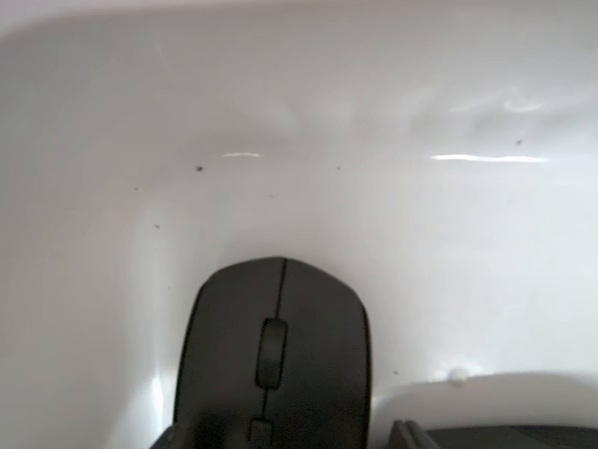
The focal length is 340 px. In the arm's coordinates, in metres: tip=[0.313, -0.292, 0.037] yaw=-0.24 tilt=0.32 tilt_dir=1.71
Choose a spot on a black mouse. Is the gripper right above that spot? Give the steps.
Black mouse: pixel (275, 365)
Going straight down, the gripper lands at: (291, 435)
Gap right in the picture ~ -0.004 m
Gap up in the picture ~ 0.021 m
Picture right, in the arm's axes = (cos(yaw), sin(yaw)) = (cos(-0.24), sin(-0.24)) = (0.971, -0.238)
Picture up, in the arm's axes = (-sin(yaw), cos(yaw)) = (0.238, 0.971)
Move = gap right * picture right + gap up * picture up = -0.004 * (0.971, -0.238) + 0.021 * (0.238, 0.971) = (0.001, 0.021) m
Goal = tip + move = (0.313, -0.292) + (0.001, 0.021) = (0.314, -0.271) m
Distance to move = sqrt(0.001**2 + 0.021**2) = 0.021 m
Lined up (within 0.02 m)? 0.021 >= 0.02, so no
